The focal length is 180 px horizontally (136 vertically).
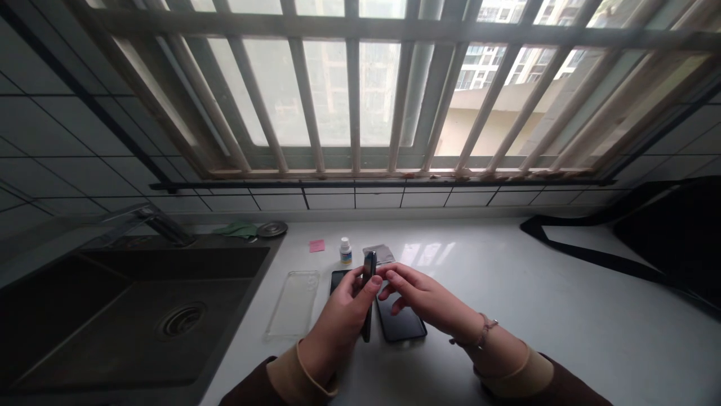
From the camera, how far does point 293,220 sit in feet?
1.999

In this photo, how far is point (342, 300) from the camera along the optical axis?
0.269 meters

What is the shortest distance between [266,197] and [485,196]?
0.707m

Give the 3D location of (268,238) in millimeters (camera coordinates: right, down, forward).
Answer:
(-293, 139, 545)

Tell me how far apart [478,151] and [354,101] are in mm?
1847

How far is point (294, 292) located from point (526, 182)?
752mm

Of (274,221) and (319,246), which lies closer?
(319,246)

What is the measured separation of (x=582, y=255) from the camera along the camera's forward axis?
0.501m

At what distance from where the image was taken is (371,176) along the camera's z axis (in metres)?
0.513

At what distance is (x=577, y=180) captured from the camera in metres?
0.561

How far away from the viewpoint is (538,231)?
1.857 feet

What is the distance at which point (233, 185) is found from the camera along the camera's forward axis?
0.508 meters

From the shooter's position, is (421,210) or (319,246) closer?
(319,246)

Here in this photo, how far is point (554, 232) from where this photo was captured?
526 millimetres

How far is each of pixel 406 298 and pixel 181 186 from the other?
653 mm

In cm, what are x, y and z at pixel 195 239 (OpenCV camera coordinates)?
(-48.7, 13.7, 51.8)

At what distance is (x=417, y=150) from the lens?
1.916 ft

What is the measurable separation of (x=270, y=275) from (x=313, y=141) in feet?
1.435

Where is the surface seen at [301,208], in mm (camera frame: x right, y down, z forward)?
(-207, 22, 584)

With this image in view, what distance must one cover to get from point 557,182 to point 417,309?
67.5 cm
